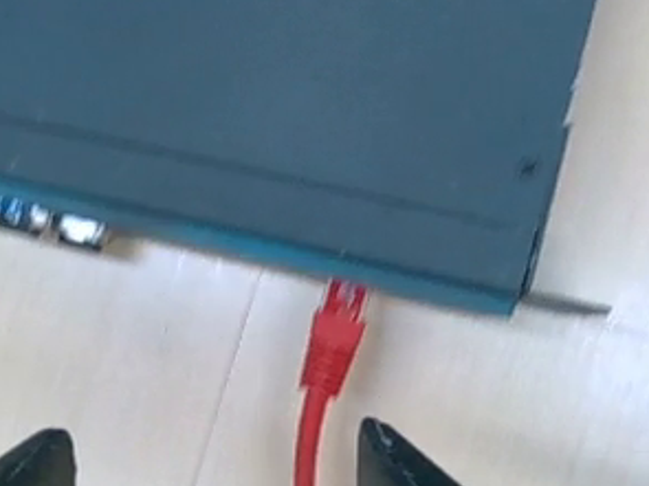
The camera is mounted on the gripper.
> what is distance of the surface at column 27, row 148 to the camera
(A) 122 mm
(B) 225 mm
(B) 225 mm
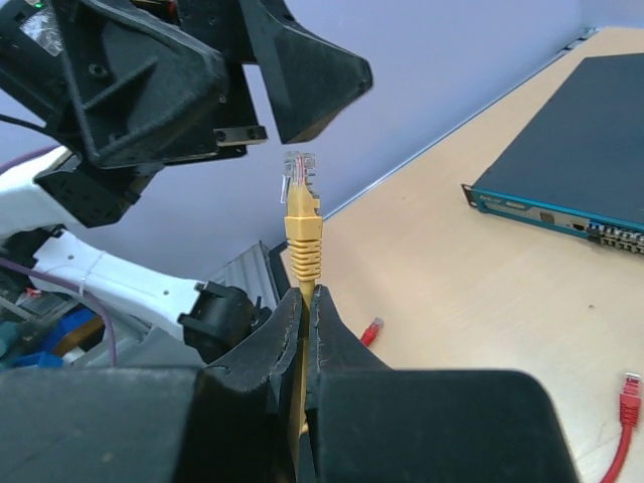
> what is distance of the surface at column 439, row 25 to the camera
(A) 672 mm
(B) 1095 mm
(C) 412 mm
(D) 1783 mm
(A) 672 mm
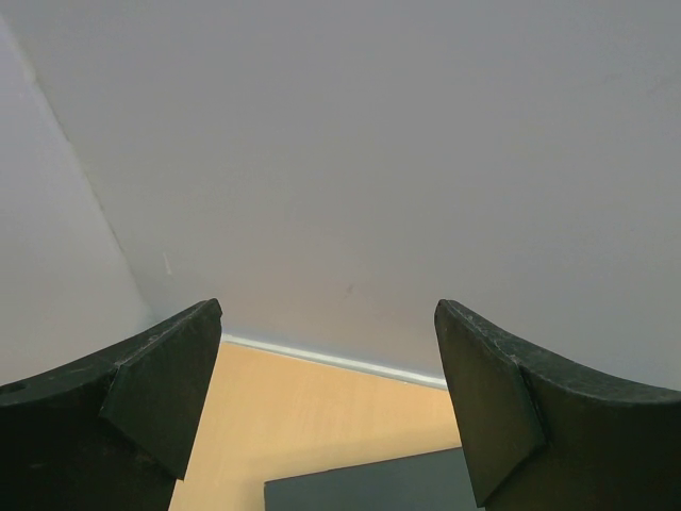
> what is distance of the surface at column 119, row 106 to the camera
(A) 473 mm
(B) 261 mm
(B) 261 mm
